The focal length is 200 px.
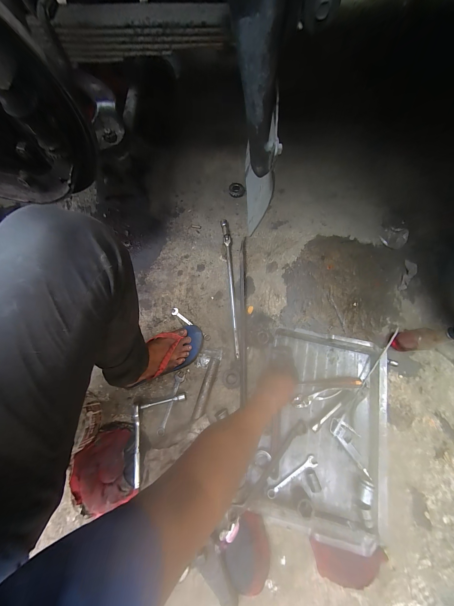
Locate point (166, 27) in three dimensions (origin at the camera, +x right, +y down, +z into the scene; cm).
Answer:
(-12.3, -56.1, 41.6)

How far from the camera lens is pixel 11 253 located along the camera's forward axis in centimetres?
20.2

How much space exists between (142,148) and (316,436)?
1.174 meters

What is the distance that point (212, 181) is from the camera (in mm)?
790

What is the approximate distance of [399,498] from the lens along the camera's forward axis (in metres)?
0.512

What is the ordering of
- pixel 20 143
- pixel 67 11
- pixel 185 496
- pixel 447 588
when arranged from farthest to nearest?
pixel 447 588 → pixel 67 11 → pixel 20 143 → pixel 185 496

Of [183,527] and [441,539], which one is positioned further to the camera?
[441,539]

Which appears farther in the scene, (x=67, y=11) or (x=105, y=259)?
(x=67, y=11)

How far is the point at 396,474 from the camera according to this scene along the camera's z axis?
52.7 centimetres

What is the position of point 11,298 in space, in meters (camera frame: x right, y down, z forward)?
(-0.213, -0.004, 0.202)

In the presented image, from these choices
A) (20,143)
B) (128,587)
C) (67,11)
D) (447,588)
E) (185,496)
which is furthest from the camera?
(447,588)

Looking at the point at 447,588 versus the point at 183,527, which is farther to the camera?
the point at 447,588

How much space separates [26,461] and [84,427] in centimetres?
31.7

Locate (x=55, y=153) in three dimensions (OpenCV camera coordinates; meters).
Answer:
(-0.296, -0.259, 0.353)

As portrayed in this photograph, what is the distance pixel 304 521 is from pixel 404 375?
459 millimetres

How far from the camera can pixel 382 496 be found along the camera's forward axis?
1.655ft

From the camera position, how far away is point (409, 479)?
52.0cm

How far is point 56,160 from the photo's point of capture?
386 mm

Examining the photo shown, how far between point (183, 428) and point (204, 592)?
33.5cm

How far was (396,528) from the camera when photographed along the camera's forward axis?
49.1 centimetres

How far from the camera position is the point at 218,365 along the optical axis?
0.606 metres

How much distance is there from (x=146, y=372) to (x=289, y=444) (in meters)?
0.430

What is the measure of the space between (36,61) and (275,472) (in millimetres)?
883
